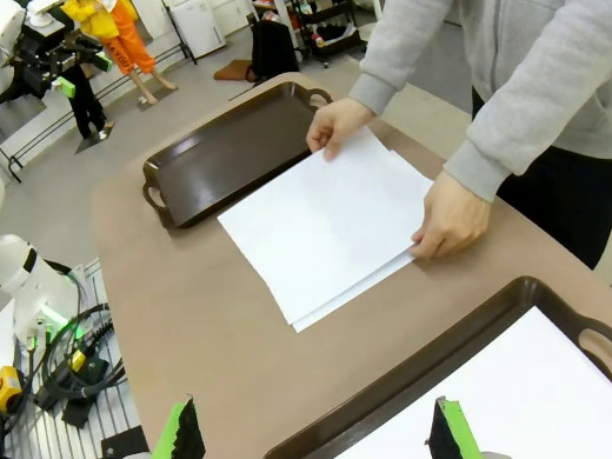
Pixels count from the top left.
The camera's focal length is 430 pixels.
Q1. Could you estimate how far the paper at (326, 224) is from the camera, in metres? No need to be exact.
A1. 0.64 m.

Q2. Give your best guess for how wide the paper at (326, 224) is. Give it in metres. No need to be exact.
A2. 0.30 m.

